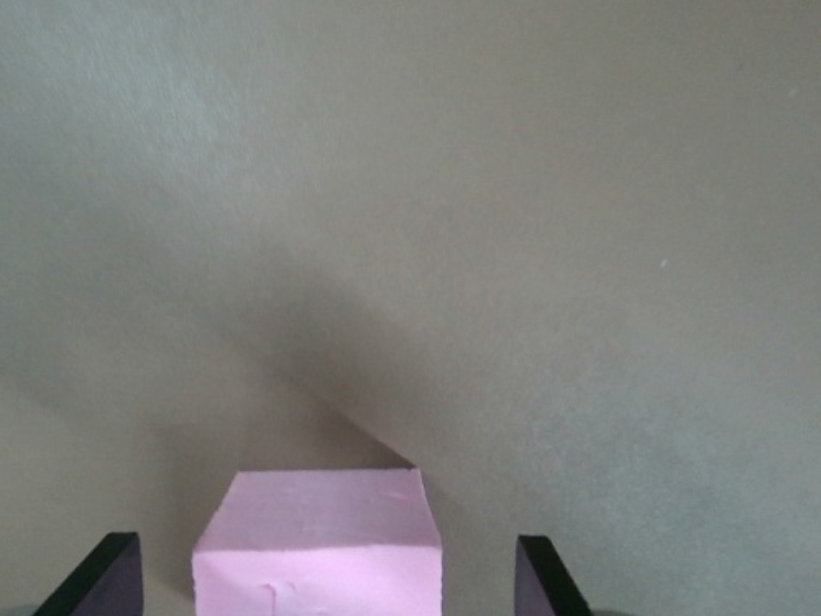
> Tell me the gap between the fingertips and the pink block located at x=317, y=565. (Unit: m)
0.010
